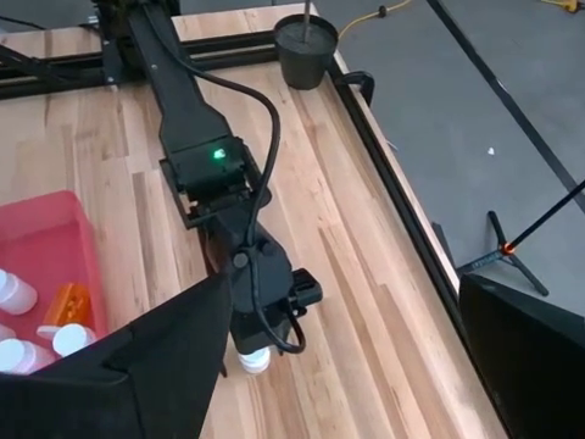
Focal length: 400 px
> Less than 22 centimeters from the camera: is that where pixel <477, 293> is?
yes
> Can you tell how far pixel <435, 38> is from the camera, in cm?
229.8 centimeters
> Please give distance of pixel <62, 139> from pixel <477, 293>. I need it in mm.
764 millimeters
